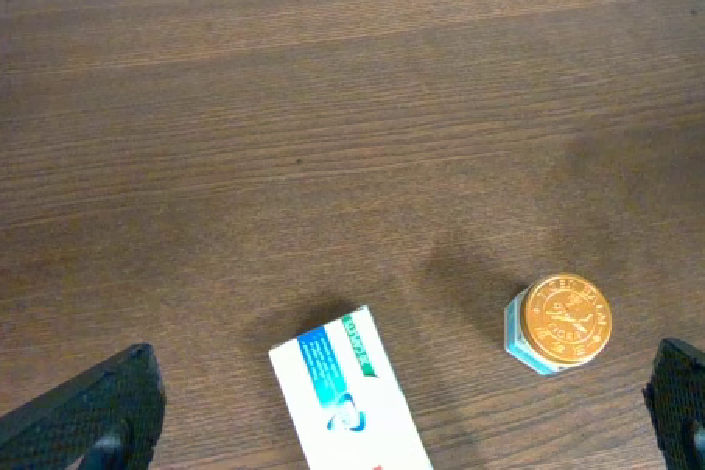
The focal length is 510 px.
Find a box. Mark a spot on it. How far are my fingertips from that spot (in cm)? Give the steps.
Where the fingertips would meet: pixel (405, 370), depth: about 9.5 cm
Box: pixel (408, 431), depth: about 22.7 cm
Ahead = object depth - fingertip depth = 22.7 - 9.5 = 13.2 cm
Right of the fingertips: about 0.0 cm
Down from the fingertips: about 7.5 cm
Straight-line distance = sqrt(ahead^2 + right^2 + down^2) = sqrt(13.2^2 + 0.0^2 + 7.5^2) = 15.2 cm
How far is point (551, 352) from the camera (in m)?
0.217
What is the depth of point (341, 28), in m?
0.358
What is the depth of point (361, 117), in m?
0.328
